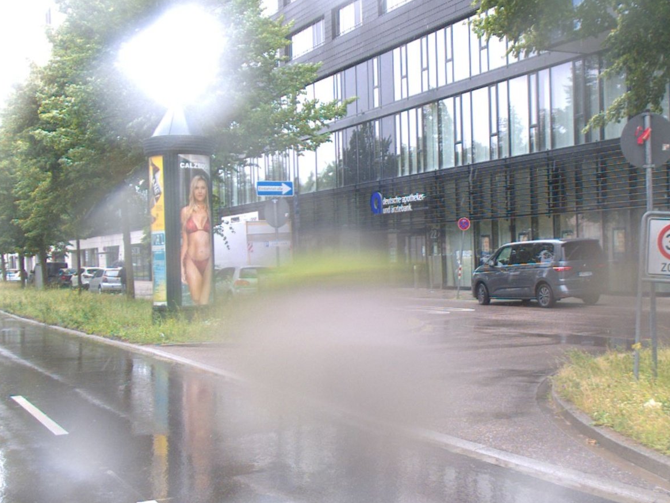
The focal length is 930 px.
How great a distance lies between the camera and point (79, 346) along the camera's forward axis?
24.0m

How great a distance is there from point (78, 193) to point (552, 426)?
98.6 feet

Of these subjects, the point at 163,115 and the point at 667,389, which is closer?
the point at 667,389

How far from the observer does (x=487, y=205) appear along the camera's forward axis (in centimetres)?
3803

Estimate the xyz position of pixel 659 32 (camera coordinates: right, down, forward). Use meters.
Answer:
(3.74, -2.41, 10.55)

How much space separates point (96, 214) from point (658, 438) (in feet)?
110

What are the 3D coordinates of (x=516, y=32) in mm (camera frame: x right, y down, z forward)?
(2104, -2420, 10704)

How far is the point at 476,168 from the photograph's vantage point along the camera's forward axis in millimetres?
38282

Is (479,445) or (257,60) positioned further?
(257,60)

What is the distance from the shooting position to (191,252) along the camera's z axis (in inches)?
876

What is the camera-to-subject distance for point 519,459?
23.9ft

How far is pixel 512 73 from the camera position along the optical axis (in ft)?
117

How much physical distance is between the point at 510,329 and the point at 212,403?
730 centimetres

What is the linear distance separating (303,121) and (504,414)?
18.2 metres

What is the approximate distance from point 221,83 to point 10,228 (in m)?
25.8

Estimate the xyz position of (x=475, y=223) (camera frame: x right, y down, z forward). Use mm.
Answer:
(5857, -1107, 38462)

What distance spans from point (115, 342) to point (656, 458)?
48.9 ft

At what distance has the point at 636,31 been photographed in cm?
1093

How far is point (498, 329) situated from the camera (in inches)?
804

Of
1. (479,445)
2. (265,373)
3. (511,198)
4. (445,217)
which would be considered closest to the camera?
(479,445)

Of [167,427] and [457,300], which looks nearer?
[167,427]

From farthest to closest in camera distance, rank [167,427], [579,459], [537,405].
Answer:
[167,427]
[537,405]
[579,459]

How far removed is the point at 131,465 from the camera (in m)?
7.42
